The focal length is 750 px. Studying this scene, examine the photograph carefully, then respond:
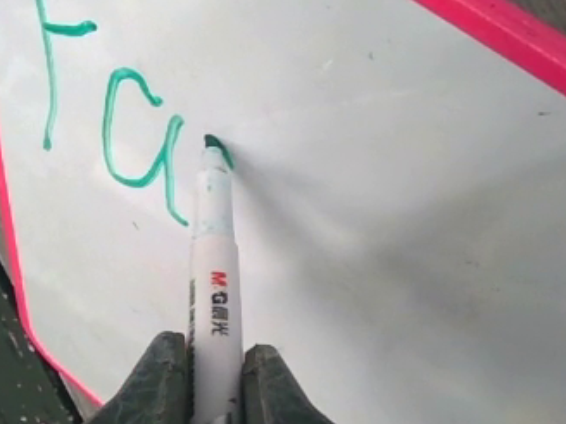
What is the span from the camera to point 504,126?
0.416ft

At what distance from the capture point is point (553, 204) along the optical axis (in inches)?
5.18

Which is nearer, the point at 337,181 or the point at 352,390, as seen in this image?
the point at 337,181

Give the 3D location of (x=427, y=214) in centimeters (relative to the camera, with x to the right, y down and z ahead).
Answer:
(2.9, 0.1, 15.5)

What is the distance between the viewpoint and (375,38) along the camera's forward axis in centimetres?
13.2

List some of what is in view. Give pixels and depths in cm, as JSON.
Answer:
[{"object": "marker", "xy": [213, 259], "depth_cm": 14.7}, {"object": "whiteboard", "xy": [547, 276], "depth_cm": 14.4}]

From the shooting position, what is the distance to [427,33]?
124 millimetres

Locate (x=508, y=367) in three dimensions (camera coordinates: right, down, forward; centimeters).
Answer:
(5.0, 3.5, 16.8)

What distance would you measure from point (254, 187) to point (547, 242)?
0.074 m

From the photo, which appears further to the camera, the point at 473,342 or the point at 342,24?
the point at 473,342

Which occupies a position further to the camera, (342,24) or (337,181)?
(337,181)

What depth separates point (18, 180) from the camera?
26.3 centimetres

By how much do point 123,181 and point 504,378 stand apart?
120 millimetres

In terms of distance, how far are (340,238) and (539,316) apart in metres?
0.048

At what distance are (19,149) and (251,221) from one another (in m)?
0.098

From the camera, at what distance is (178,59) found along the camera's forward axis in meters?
0.173

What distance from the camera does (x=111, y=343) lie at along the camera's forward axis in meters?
0.311

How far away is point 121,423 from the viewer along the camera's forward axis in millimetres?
96
